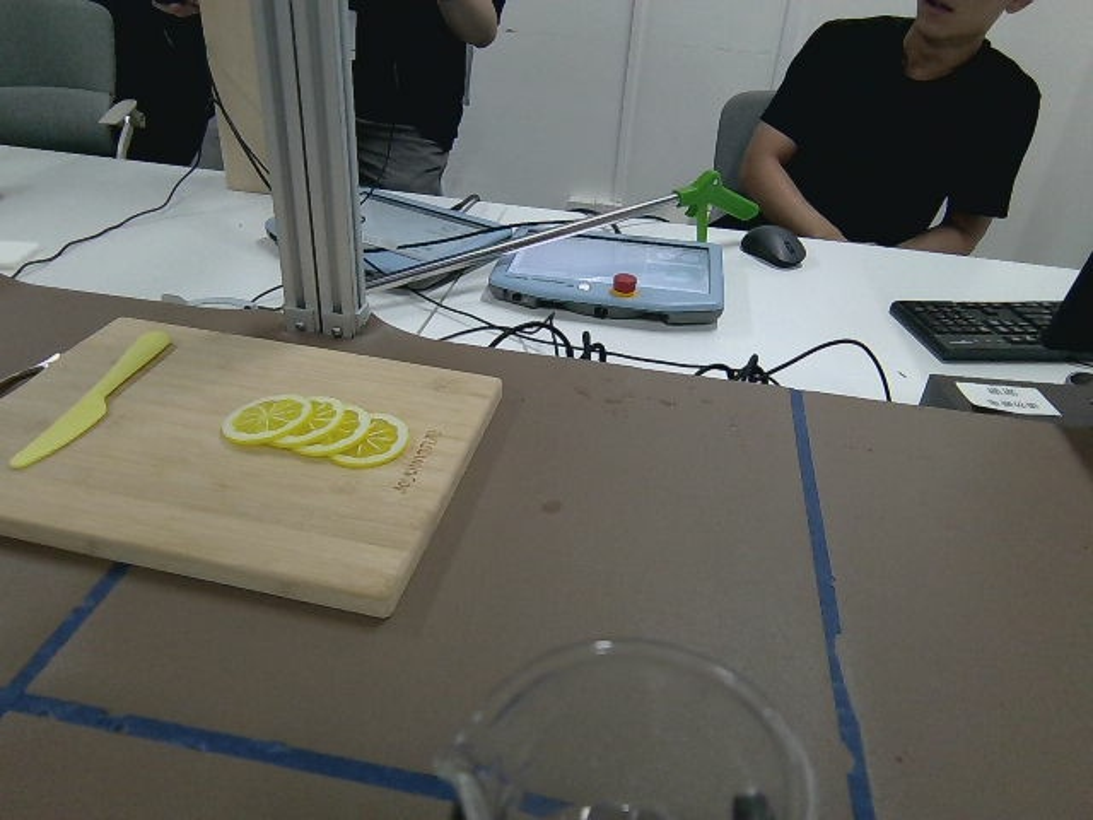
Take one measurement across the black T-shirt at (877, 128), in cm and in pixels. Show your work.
Physical size ~ 46.2 cm
Edges: (774, 98), (1016, 170)
Size in pixels = sqrt((1016 - 774)**2 + (170 - 98)**2) = 252 px
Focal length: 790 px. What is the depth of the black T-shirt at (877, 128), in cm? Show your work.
Distance from the camera = focal length * physical size / size in pixels = 790 * 46.2 / 252 = 144.8 cm
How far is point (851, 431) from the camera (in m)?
0.609
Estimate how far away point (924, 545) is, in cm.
50.2
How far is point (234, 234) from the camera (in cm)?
114.4
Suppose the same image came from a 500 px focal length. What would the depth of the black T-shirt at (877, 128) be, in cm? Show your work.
Distance from the camera = focal length * physical size / size in pixels = 500 * 46.2 / 252 = 91.7 cm
